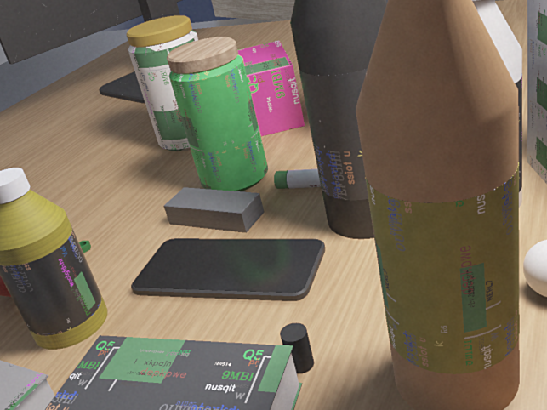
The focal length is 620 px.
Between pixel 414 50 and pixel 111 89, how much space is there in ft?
2.847

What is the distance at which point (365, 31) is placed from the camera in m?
0.447

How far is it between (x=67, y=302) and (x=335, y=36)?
283 millimetres

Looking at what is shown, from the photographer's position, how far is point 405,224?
0.296 m

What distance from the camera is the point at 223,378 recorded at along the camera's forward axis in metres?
0.378

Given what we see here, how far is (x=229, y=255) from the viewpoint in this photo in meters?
0.541

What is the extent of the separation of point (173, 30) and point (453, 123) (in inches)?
20.44

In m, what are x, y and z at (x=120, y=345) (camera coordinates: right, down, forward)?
(-0.104, 0.096, 0.425)

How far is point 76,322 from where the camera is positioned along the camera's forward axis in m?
0.485

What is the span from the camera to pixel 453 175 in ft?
0.896

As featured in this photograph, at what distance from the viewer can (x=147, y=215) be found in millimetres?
654

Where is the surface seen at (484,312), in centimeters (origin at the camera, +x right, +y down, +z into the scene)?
(10.8, 5.5, 31.4)

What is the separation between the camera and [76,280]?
47.7 cm
